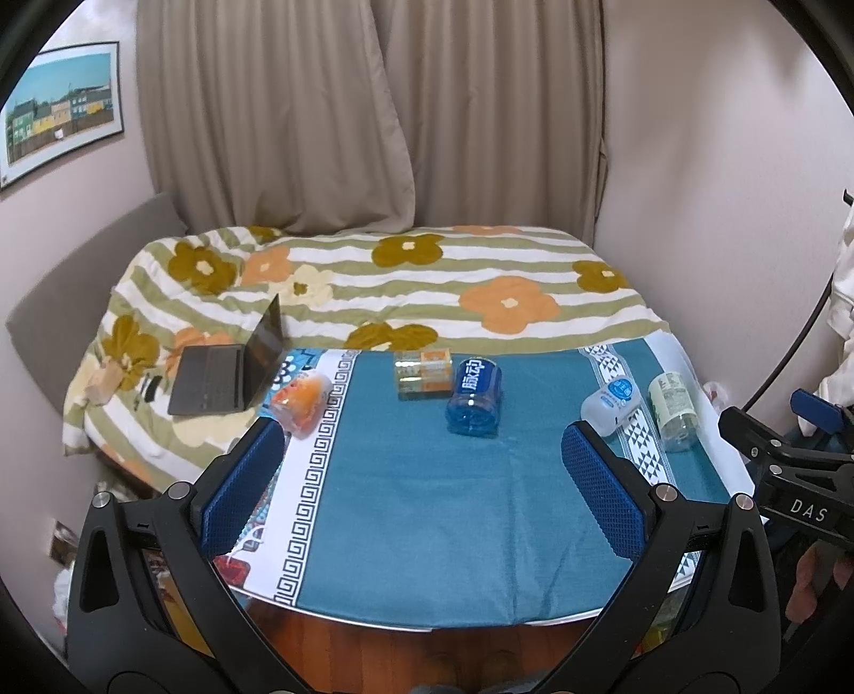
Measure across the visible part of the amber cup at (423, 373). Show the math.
Actual size ≈ 7.8 cm
Opposite edges: (394, 376), (452, 372)
Size in the image = √((452 - 394)² + (376 - 372)²) = 58 px
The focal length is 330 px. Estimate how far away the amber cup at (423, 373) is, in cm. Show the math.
Depth = focal length × actual size / size in the image = 330 × 7.8 / 58 = 44.4 cm
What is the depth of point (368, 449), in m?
0.397
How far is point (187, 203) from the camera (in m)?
1.231
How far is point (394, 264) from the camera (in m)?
1.126
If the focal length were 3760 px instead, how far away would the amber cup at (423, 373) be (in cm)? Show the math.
Depth = focal length × actual size / size in the image = 3760 × 7.8 / 58 = 505.7 cm
